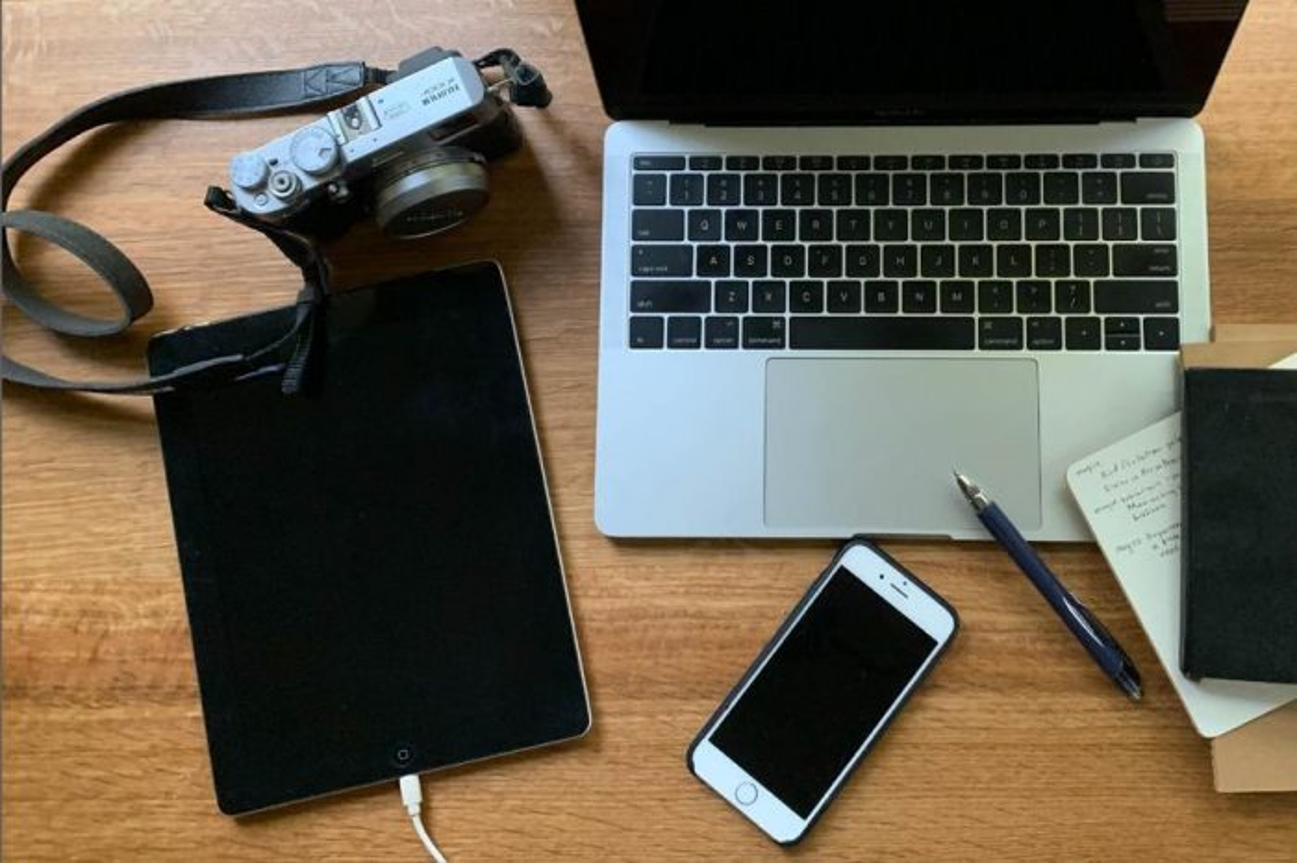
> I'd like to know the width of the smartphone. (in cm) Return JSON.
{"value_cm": 6.9}
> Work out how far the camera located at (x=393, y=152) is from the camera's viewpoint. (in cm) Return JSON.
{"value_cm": 93.0}
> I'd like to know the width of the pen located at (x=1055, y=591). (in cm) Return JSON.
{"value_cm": 1.0}
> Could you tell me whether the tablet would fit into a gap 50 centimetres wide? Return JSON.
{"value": true}
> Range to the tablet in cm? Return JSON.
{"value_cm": 95.7}
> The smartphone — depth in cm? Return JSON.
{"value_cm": 93.4}
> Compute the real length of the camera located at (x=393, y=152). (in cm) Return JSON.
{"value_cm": 15.6}
